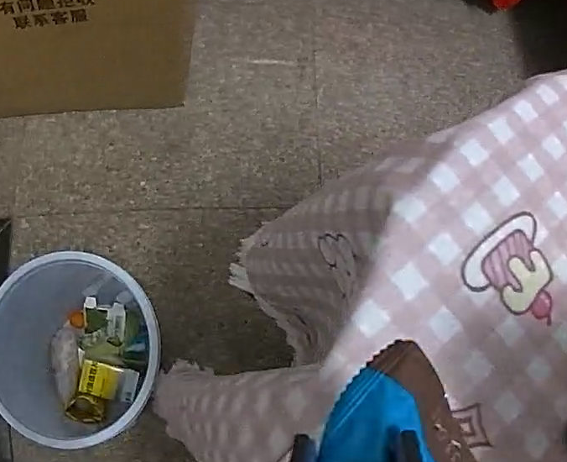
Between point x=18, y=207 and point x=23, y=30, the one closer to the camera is point x=23, y=30.
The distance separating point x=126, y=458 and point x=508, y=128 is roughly 789 millimetres.
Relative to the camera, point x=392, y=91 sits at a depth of 1077 millimetres.
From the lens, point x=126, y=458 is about 783 millimetres away.
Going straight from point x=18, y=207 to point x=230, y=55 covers 516 millimetres.
